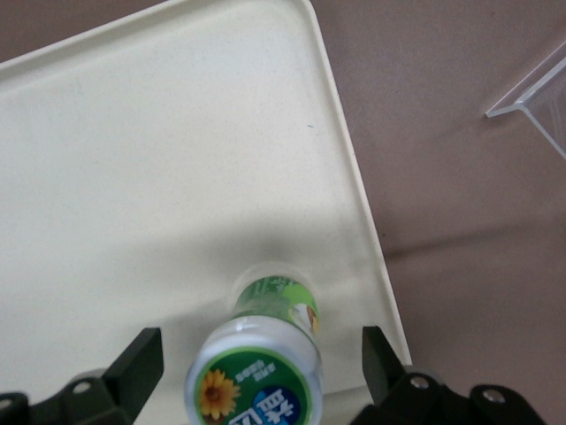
Question: Move the jaws to point at the cream tray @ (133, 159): how far each way?
Answer: Move 86 mm to the left and 79 mm up.

Question: The cream tray: how far in front of the fingers, along the direction the hand points?
Answer: Approximately 66 mm.

Question: Tell me the sideways distance I'd have to cover to line up with the green gum.
Answer: Roughly 2 mm to the right for the green gum.

Question: What's the camera's distance to the green gum?
Answer: Its depth is about 128 mm.

